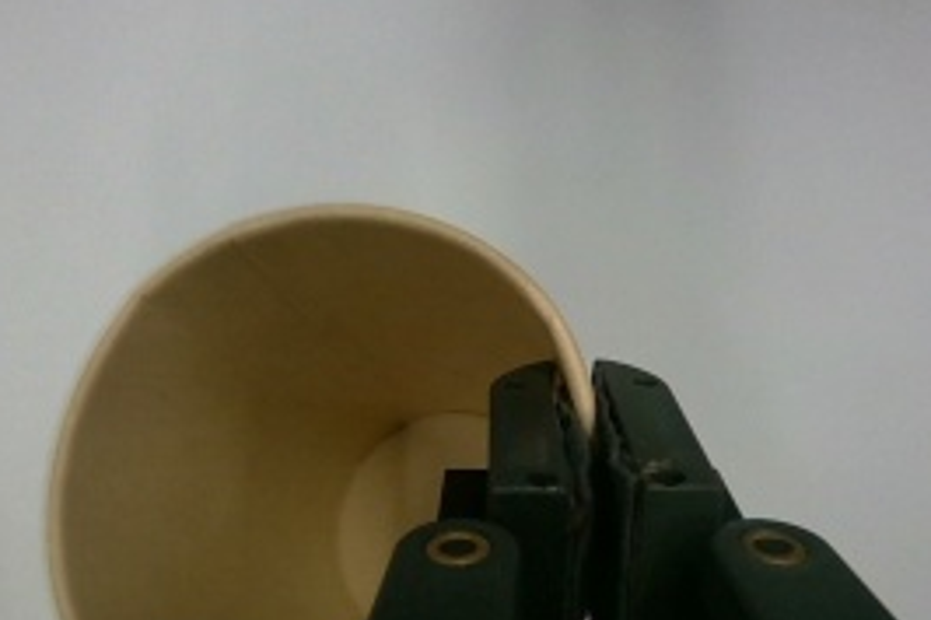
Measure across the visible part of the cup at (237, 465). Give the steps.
Real size ≈ 6.4 cm
Endpoints: (63, 617), (486, 249)
Size in pixels = √((486 - 63)² + (617 - 249)²) = 561 px
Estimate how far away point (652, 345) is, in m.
0.18
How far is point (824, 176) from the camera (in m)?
0.19
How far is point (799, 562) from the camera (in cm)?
6.9
